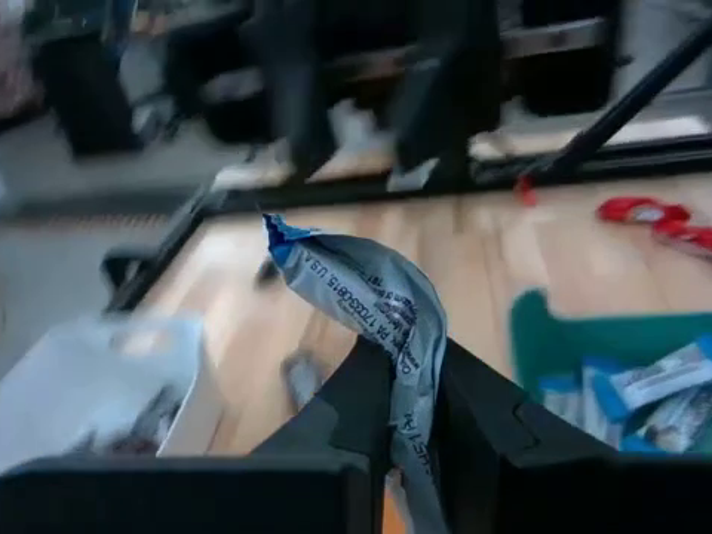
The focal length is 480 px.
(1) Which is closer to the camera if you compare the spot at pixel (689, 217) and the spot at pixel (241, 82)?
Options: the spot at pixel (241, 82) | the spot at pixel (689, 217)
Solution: the spot at pixel (241, 82)
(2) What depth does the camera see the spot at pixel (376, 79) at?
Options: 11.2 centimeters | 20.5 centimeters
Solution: 20.5 centimeters
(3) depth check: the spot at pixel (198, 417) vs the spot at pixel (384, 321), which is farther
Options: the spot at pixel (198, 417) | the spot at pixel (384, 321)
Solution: the spot at pixel (198, 417)
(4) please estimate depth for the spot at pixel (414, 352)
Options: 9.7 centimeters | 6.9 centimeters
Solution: 9.7 centimeters
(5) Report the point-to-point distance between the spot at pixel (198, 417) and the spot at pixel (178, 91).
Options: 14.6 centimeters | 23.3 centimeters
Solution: 23.3 centimeters
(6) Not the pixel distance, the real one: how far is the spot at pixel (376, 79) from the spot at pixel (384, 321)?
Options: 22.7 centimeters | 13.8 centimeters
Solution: 13.8 centimeters
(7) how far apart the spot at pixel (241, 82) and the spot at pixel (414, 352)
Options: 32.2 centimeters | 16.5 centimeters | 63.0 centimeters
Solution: 16.5 centimeters
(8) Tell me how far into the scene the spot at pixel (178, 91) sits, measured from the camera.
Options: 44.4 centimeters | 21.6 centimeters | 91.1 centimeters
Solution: 21.6 centimeters
